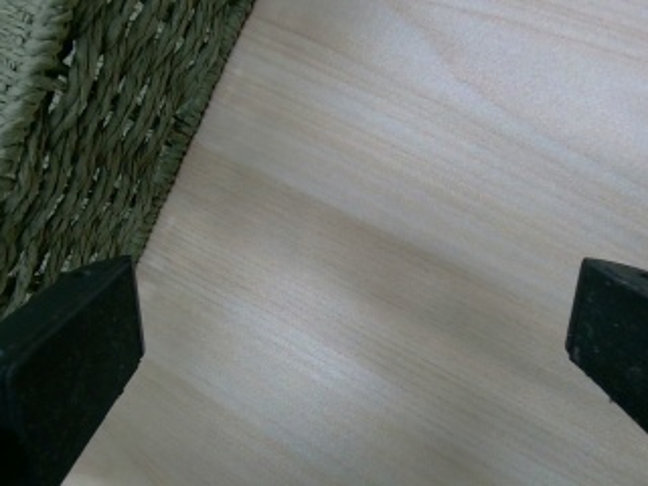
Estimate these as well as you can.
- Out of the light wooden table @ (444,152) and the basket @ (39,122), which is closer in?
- The basket
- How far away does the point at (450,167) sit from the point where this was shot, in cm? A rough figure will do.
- 14 centimetres
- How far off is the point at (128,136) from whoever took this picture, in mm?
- 123 millimetres
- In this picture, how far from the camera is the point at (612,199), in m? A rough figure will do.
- 0.13 metres
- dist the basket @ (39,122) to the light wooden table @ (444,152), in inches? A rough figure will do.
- 4 inches
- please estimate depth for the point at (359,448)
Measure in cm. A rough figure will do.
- 15 centimetres
